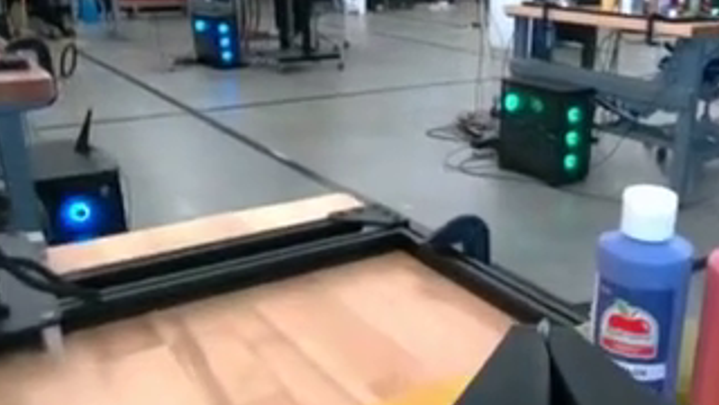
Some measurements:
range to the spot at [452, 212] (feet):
10.6
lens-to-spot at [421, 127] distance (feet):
15.0
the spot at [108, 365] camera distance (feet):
1.8
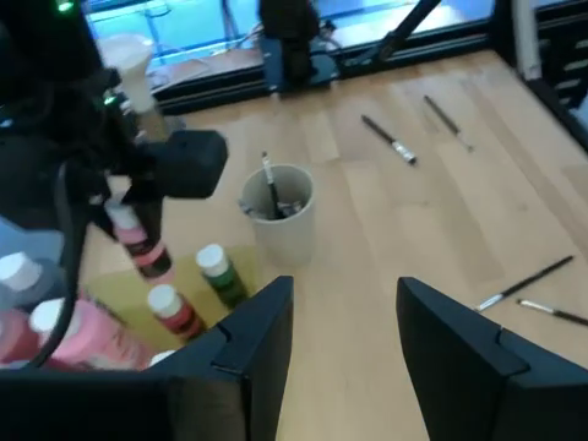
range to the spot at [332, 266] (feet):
1.6
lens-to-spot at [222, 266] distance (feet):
1.3
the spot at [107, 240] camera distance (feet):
1.8
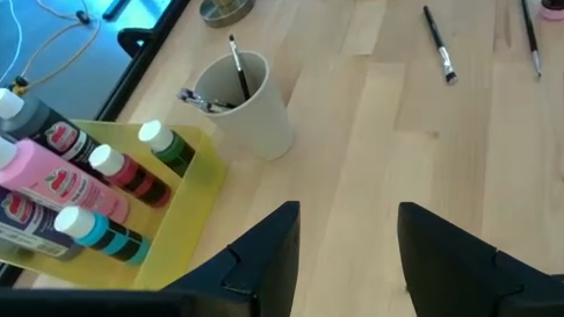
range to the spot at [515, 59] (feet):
1.3
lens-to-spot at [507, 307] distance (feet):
0.2
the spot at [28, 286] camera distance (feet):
1.6
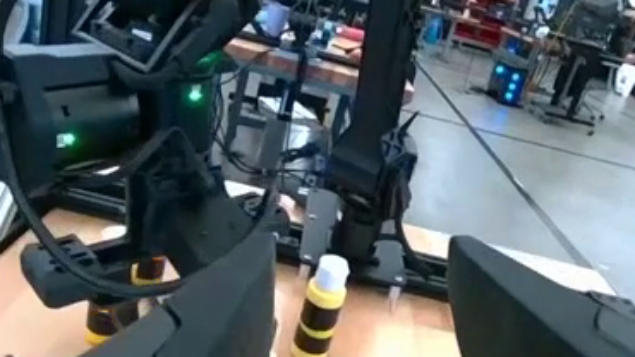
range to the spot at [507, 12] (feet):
18.0
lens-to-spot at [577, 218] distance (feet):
11.6
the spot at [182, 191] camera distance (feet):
1.2
